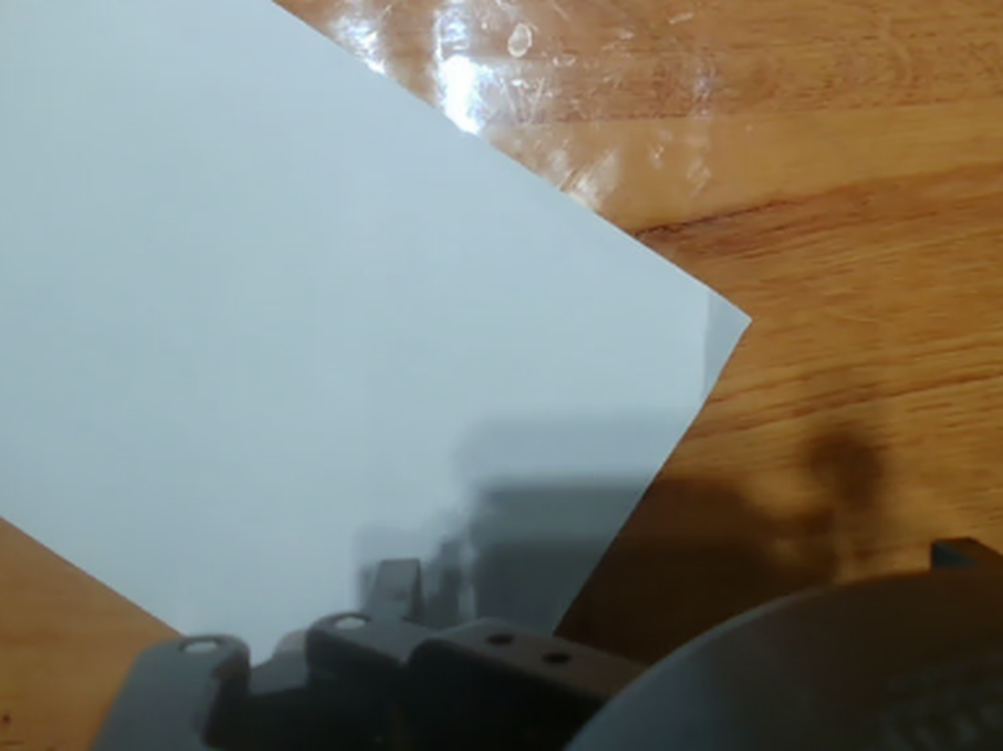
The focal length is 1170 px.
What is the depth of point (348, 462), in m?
0.43
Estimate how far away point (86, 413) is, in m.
0.43
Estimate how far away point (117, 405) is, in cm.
42.9
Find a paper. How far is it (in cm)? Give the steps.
Position in the image: (226, 319)
Edge pixels: (98, 576), (409, 96)
Size in the image = sqrt((409 - 98)^2 + (576 - 96)^2) = 572 px
Real size: about 21.0 cm
Distance = focal length * real size / size in the image = 1170 * 21.0 / 572 = 43.0 cm
